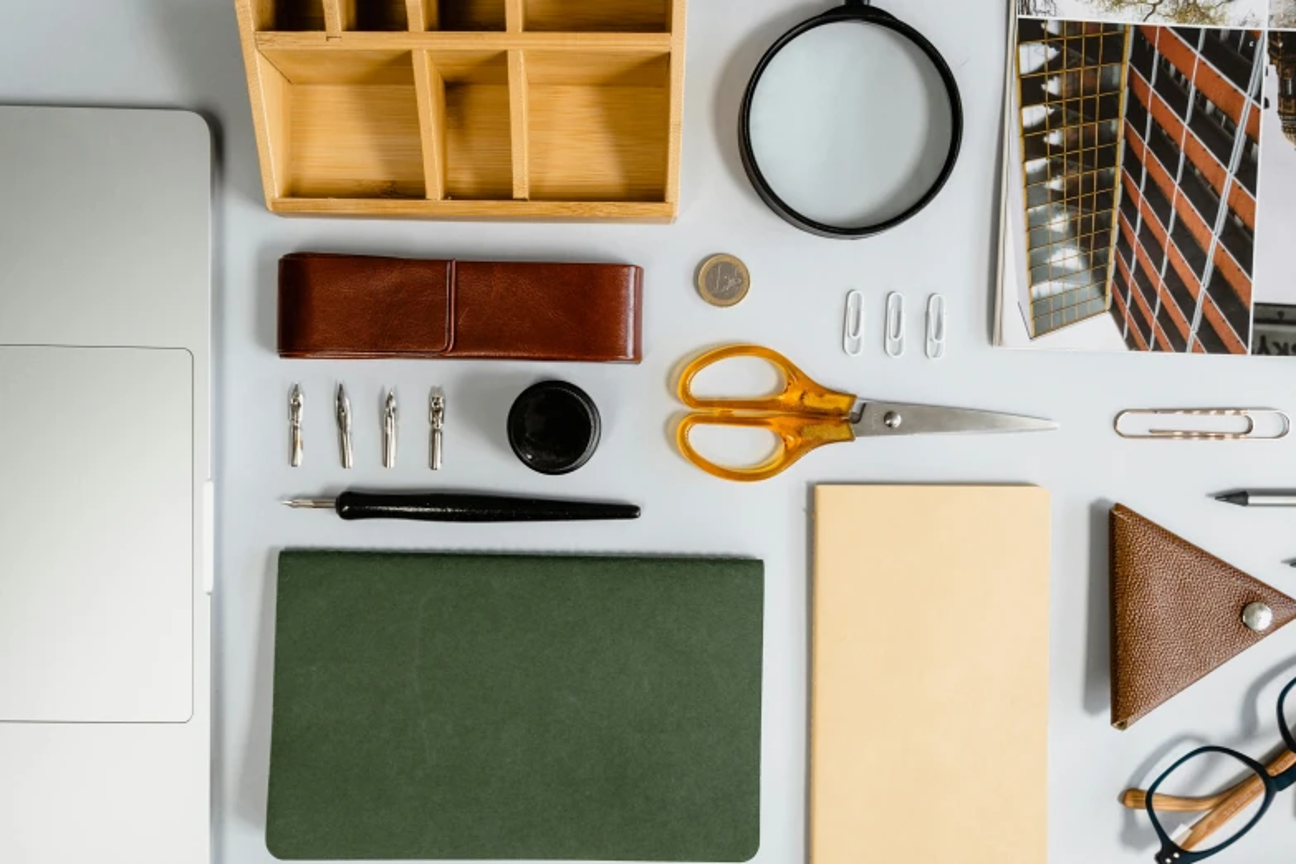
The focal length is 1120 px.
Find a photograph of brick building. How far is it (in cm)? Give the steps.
Pixel: (1137, 184)
Edges: (1128, 25), (1147, 350)
Span in pixels = sqrt((1147 - 1128)^2 + (350 - 25)^2) = 326 px
True span: about 14.0 cm
Depth = focal length * true span / span in pixels = 1120 * 14.0 / 326 = 48.1 cm
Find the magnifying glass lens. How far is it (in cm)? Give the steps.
Pixel: (851, 124)
Edges: (838, 22), (864, 224)
Span in pixels = sqrt((864 - 838)^2 + (224 - 22)^2) = 204 px
True span: about 8.5 cm
Depth = focal length * true span / span in pixels = 1120 * 8.5 / 204 = 46.7 cm
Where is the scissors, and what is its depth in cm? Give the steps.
Pixel: (818, 417)
Edges: (682, 401), (1056, 427)
Span in pixels = sqrt((1056 - 682)^2 + (427 - 401)^2) = 375 px
True span: about 15.9 cm
Depth = focal length * true span / span in pixels = 1120 * 15.9 / 375 = 47.5 cm
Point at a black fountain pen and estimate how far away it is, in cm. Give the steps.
Pixel: (462, 508)
Edges: (283, 502), (638, 512)
Span in pixels = sqrt((638 - 283)^2 + (512 - 502)^2) = 355 px
True span: about 14.9 cm
Depth = focal length * true span / span in pixels = 1120 * 14.9 / 355 = 47.0 cm
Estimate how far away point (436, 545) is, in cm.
48.4
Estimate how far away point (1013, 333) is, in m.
0.484
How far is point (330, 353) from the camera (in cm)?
46.2
